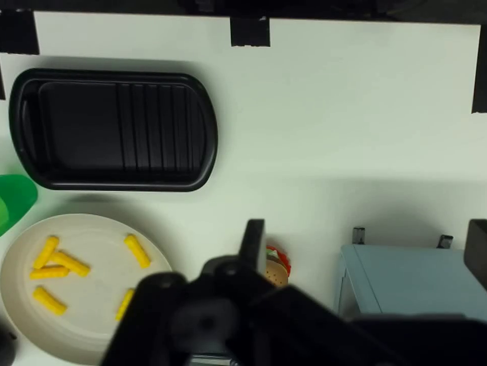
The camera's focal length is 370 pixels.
### Does the black tray measure less than 9 cm from side to side? True or false?
false

### how big is the black tray lengthwise
Round it.
26 cm

### If you measured from the camera, would the green cup or the whitish plate be closer?
the green cup

